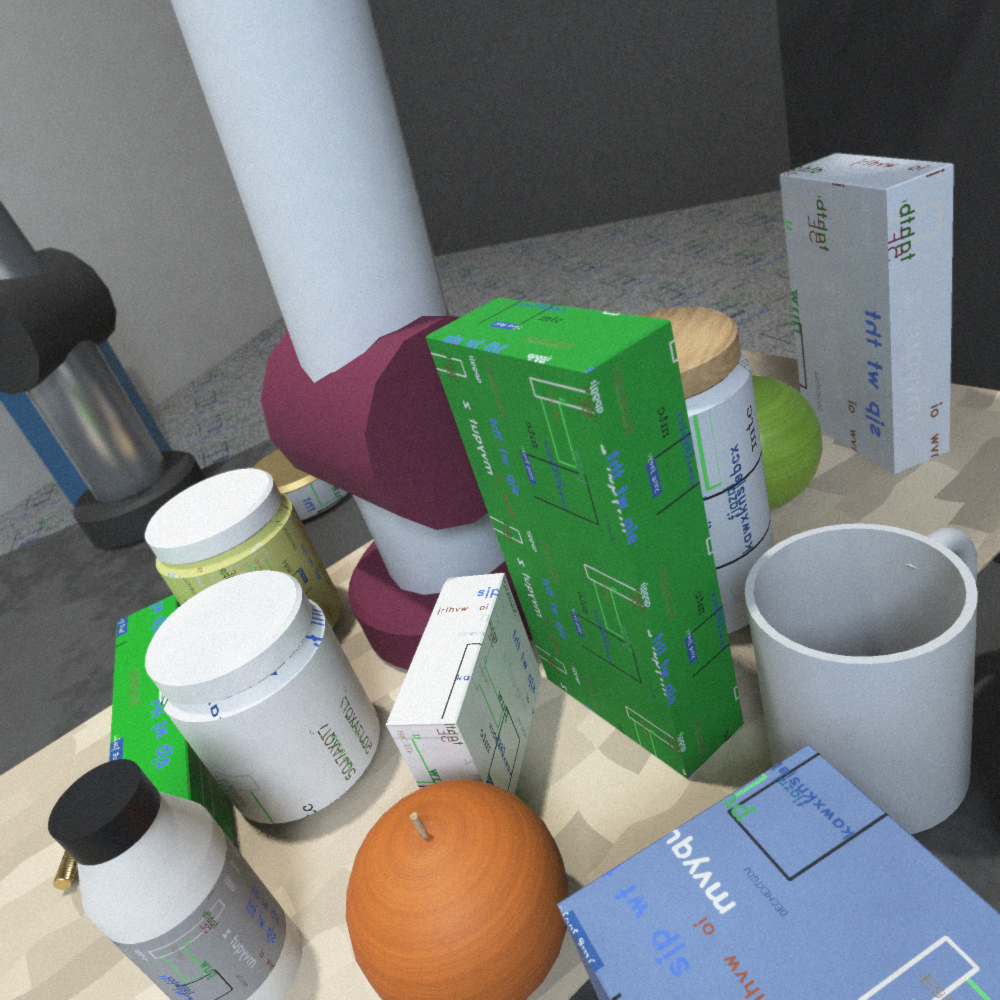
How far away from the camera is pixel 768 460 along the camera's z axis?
1.325ft

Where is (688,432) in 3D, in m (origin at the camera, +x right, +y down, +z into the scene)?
(0.062, -0.022, 0.257)

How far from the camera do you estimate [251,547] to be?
0.415 metres

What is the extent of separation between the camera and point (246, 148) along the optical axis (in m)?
0.311

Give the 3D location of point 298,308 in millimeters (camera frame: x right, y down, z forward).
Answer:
(-89, -85, 343)

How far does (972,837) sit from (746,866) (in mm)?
105

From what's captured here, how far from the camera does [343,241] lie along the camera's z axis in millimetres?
323

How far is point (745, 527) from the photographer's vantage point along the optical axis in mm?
345

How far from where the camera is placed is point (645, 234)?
315.1cm

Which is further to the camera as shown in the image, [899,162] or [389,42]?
[389,42]

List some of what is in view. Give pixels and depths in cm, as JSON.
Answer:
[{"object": "box", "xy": [873, 301], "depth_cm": 40.1}, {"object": "mug", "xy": [872, 700], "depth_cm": 24.0}]

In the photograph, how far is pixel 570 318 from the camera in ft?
0.861

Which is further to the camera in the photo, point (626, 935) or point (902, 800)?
point (902, 800)

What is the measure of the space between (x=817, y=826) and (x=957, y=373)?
2.374ft

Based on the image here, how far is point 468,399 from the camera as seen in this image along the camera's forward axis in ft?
0.957

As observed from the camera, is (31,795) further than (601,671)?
Yes

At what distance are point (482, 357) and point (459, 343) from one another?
1.4cm

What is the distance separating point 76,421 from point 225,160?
3.300 metres
